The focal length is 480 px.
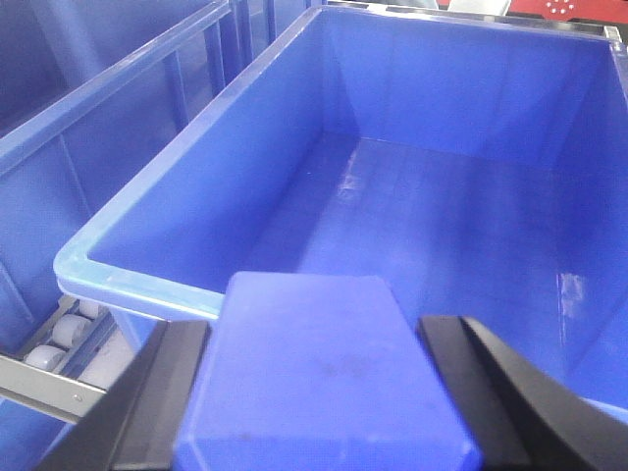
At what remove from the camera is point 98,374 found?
409 mm

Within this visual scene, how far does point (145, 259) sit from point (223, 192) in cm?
11.1

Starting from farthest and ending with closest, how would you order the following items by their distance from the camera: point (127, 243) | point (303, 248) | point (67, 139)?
point (303, 248)
point (67, 139)
point (127, 243)

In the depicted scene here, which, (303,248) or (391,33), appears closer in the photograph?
(303,248)

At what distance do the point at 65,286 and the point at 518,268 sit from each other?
416 millimetres

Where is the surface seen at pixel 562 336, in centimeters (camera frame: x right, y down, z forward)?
(22.1, 10.4, 43.3)

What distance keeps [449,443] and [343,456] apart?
1.6 cm

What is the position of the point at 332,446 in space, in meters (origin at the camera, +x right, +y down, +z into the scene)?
(0.002, 0.029, 0.063)

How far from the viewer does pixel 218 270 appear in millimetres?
445

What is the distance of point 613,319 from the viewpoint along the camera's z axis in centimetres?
34.3

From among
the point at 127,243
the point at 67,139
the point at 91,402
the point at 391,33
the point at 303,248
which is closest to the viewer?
the point at 127,243

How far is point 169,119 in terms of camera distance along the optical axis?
1.904 feet

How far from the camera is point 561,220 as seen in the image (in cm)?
53.7

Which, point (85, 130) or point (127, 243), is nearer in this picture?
point (127, 243)

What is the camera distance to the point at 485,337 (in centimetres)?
9.9

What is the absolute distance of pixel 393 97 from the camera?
0.635 m

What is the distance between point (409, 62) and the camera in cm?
60.0

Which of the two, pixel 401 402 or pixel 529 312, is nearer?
pixel 401 402

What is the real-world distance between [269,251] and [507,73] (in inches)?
13.83

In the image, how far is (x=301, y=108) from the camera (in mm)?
590

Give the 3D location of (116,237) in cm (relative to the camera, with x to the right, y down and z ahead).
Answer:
(-12.3, 1.2, 30.3)

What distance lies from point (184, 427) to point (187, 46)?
0.581 metres

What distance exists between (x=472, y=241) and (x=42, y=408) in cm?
43.3
